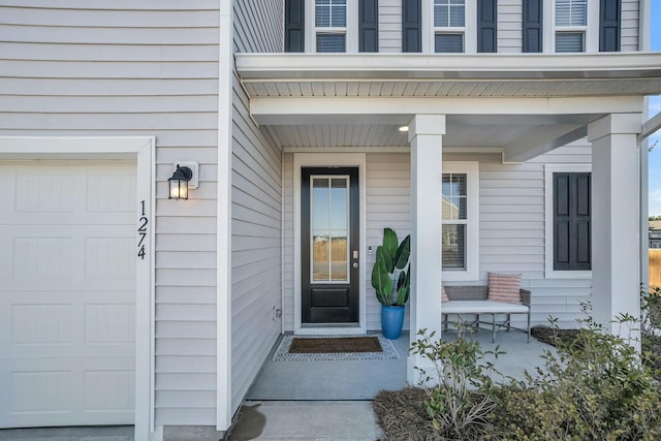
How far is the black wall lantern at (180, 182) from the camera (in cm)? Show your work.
Opposite edges: (183, 165), (175, 199)
True size ≈ 23.7 cm
Size in pixels = √((183 - 175)² + (199 - 165)²) = 35 px
Focal length ≈ 320 px
Distance from the camera = focal length × true size / size in pixels = 320 × 23.7 / 35 = 216.7 cm
